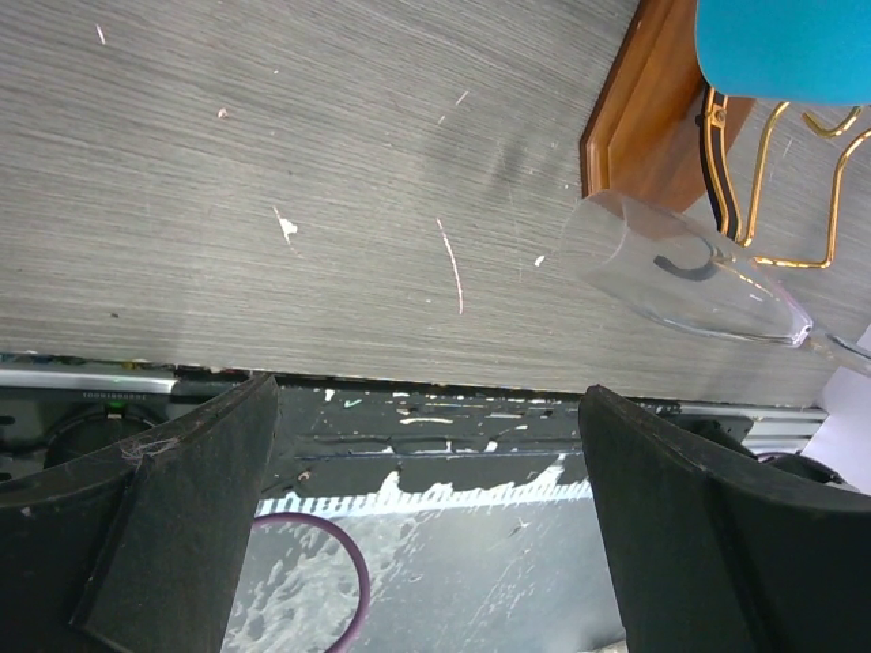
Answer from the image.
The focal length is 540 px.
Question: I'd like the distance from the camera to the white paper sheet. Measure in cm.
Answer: From the viewpoint of this photo, the white paper sheet is 77.7 cm away.

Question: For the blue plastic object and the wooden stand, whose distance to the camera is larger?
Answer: Of the pair the blue plastic object and the wooden stand, the one farther out is the wooden stand.

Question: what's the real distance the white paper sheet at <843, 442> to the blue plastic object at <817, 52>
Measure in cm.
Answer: A string stretched from the white paper sheet at <843, 442> to the blue plastic object at <817, 52> would measure 79.5 cm.

